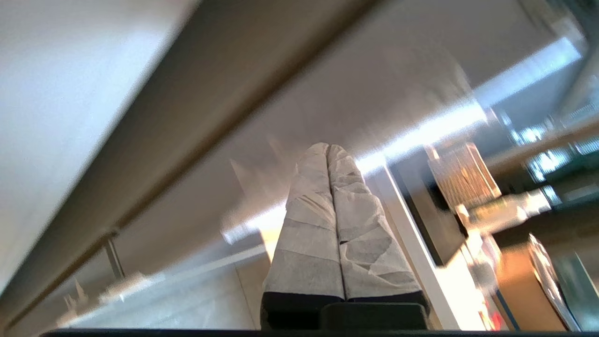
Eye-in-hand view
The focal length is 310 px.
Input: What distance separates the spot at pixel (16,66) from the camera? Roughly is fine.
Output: 15 cm
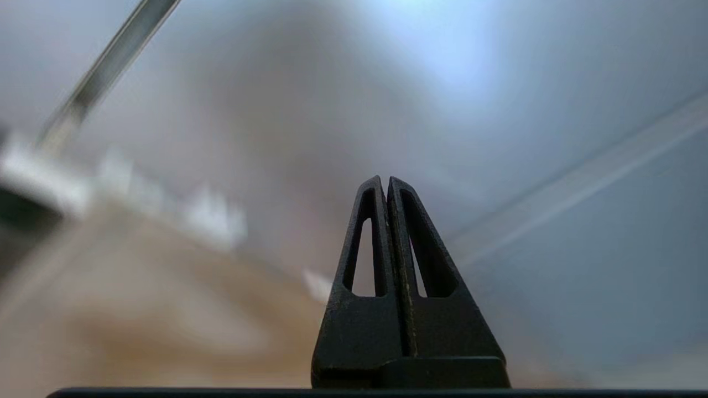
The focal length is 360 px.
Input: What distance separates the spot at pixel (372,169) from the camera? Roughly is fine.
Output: 37 cm
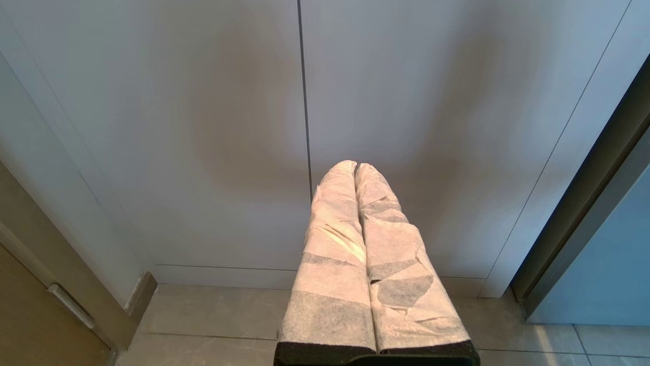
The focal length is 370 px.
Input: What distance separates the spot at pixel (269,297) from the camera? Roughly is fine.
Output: 110 cm
